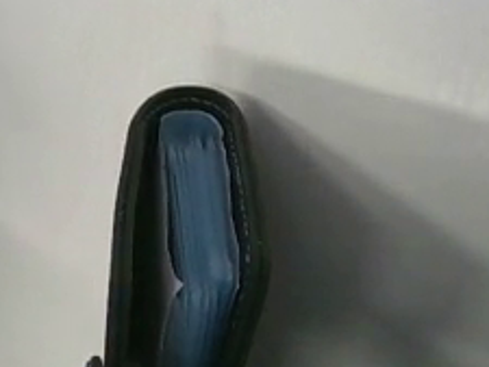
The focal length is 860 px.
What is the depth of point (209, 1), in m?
0.194
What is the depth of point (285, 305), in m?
0.195
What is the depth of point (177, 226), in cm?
15.0
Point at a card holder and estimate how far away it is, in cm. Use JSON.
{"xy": [187, 266], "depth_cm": 14.5}
